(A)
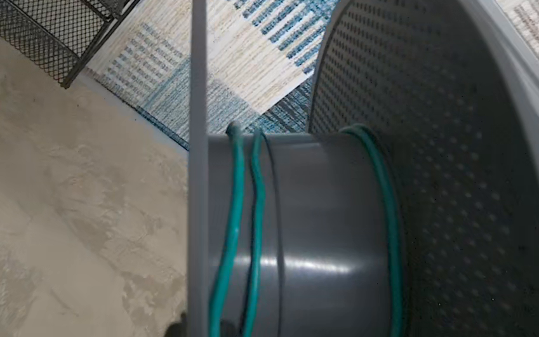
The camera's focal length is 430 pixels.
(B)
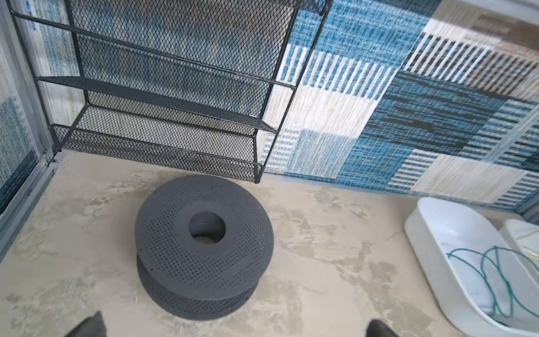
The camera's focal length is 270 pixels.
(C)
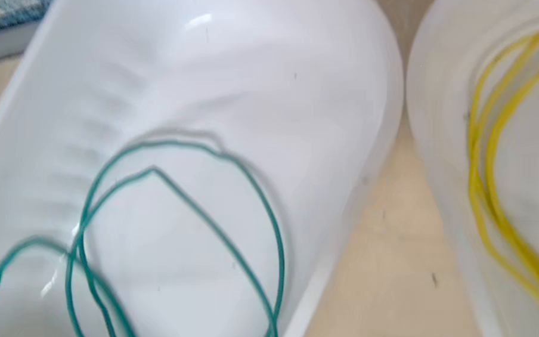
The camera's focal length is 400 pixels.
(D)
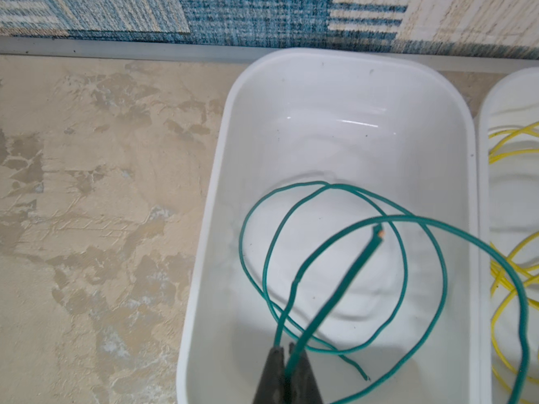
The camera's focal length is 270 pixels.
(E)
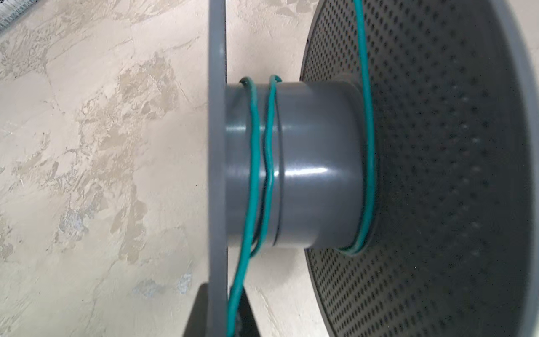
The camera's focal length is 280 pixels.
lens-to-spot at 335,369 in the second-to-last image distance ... 7.9 inches.
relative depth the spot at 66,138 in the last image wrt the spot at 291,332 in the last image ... 3.1 inches.
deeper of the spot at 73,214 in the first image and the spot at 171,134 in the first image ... The spot at 171,134 in the first image.
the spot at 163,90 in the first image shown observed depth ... 22.1 inches.
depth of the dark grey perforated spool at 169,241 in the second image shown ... 13.4 inches.
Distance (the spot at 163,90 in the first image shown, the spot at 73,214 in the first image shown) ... 8.2 inches.
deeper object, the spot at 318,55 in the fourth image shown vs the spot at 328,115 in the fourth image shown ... The spot at 328,115 in the fourth image shown.
